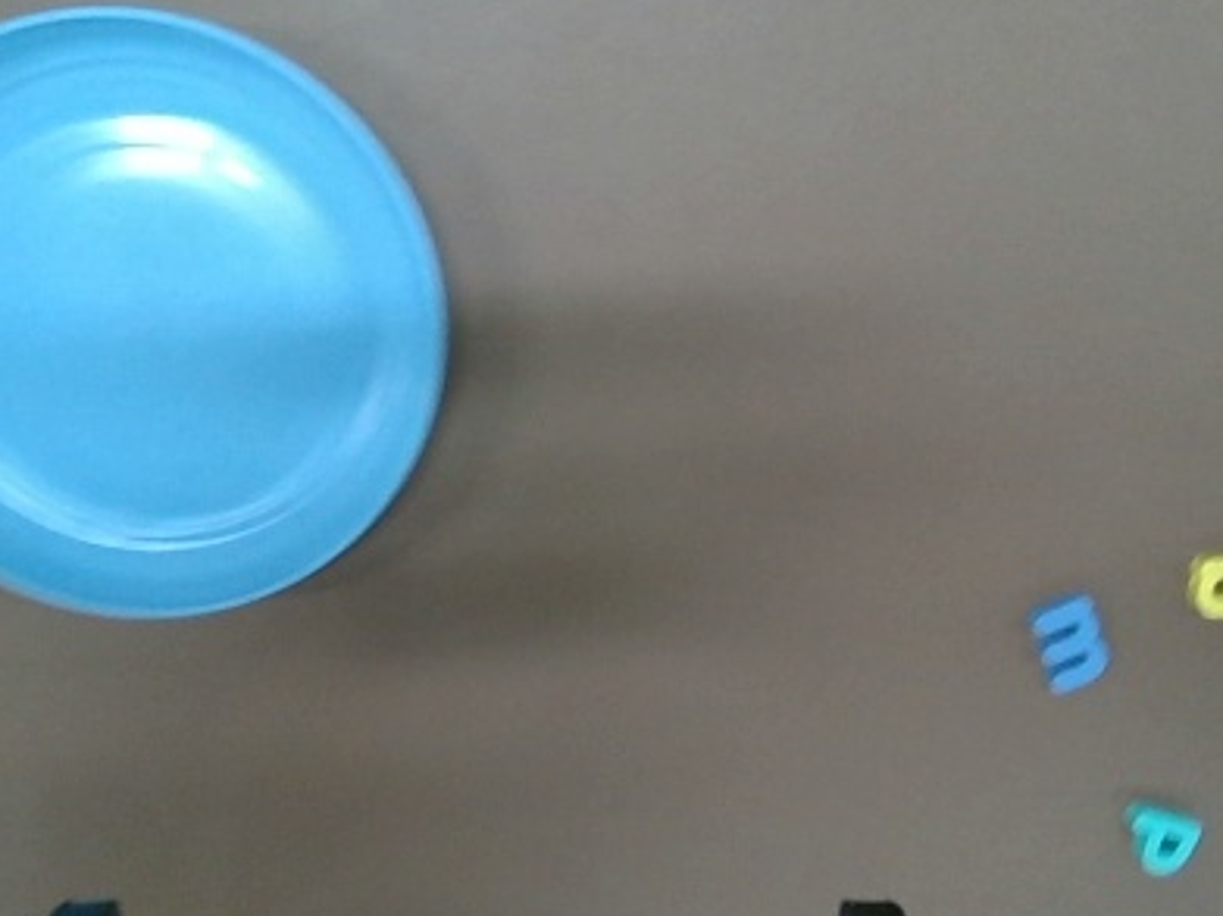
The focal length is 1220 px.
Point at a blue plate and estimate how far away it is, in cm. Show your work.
Location: (129, 298)
Endpoints: (126, 10), (126, 614)
Size in pixels = 614 - 10 = 604 px
Physical size ≈ 19.6 cm
Distance = focal length · physical size / size in pixels = 1220 · 19.6 / 604 = 39.6 cm
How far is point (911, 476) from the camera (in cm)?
45.4
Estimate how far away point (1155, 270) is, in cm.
44.2
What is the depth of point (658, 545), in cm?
45.1
